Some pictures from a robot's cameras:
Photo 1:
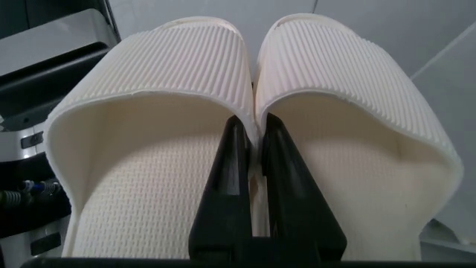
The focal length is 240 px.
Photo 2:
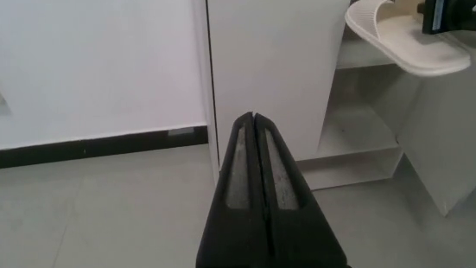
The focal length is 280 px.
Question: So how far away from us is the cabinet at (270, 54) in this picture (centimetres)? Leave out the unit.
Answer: 55.9

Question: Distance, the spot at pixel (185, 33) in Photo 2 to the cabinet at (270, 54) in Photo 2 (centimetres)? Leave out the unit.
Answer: 33.3

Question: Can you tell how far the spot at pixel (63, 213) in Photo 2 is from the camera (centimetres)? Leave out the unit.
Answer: 79.1

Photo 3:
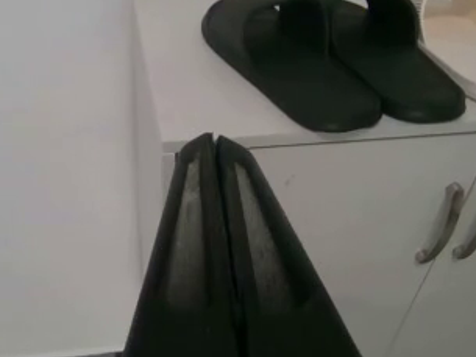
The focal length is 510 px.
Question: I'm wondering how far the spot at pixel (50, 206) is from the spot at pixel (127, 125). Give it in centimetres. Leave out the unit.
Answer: 18.5

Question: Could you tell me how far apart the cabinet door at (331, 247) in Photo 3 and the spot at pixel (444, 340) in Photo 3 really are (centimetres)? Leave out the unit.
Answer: 28.5

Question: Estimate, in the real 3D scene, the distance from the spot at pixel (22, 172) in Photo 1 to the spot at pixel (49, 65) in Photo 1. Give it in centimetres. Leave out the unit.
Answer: 13.6

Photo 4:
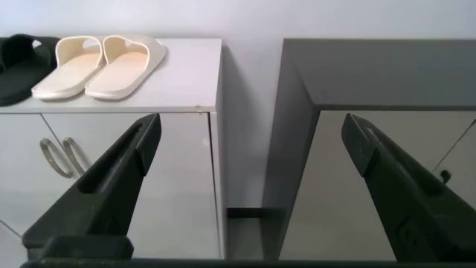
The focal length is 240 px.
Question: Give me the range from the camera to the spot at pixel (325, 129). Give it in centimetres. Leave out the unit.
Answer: 49.4

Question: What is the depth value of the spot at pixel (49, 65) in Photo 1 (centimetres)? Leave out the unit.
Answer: 30.7

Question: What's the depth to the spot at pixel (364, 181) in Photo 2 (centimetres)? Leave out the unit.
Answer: 88.2

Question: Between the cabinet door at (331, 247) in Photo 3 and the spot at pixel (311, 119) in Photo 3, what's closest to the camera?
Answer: spot at pixel (311, 119) in Photo 3

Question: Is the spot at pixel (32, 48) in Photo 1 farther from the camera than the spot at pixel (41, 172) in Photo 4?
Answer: No.

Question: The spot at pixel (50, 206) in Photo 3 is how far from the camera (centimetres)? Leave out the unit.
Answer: 75.3

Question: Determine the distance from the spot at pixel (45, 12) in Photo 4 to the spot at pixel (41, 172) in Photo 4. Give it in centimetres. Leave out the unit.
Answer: 40.0

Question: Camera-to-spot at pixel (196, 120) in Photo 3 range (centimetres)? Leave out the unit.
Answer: 37.1

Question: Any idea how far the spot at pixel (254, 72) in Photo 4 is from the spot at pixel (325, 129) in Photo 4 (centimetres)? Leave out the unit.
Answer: 32.0

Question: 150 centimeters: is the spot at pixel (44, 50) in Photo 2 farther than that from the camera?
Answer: No.

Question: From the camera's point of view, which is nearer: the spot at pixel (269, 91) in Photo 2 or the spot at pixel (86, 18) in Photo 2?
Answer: spot at pixel (269, 91) in Photo 2

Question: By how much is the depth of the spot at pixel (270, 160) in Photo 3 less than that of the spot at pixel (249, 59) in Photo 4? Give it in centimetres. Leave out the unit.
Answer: 31.3

